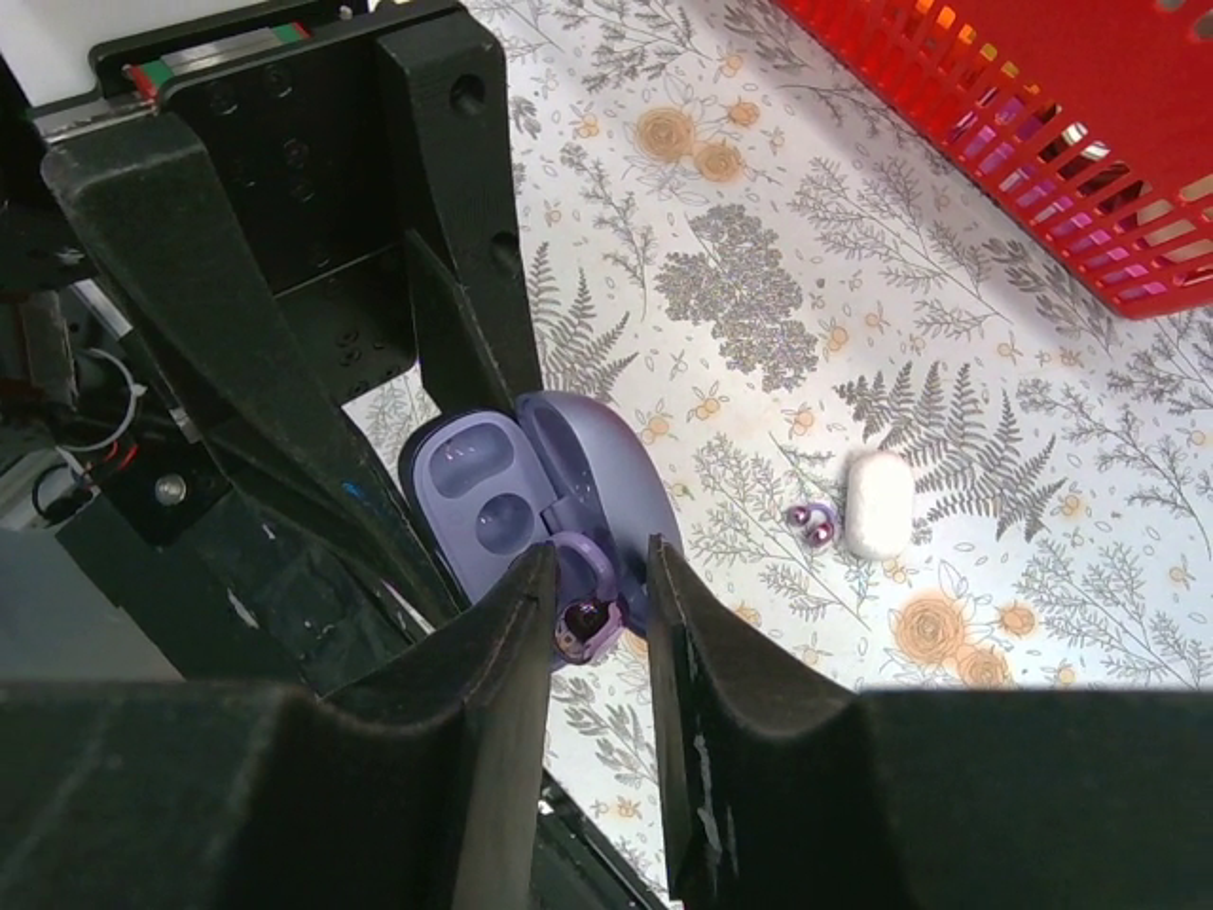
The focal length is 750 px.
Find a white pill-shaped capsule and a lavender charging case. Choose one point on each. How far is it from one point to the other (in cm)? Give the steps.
White pill-shaped capsule: pixel (882, 478), depth ≈ 45.2 cm
Lavender charging case: pixel (495, 484), depth ≈ 15.8 cm
Offset in the image plane ≈ 19.1 cm
Depth offset = 45.2 - 15.8 = 29.4 cm
Distance = √(offset in the image plane² + depth offset²) = √(19.1² + 29.4²) = 35.1 cm
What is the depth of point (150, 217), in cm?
11.5
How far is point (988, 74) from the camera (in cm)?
40.5
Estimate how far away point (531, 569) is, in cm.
12.6
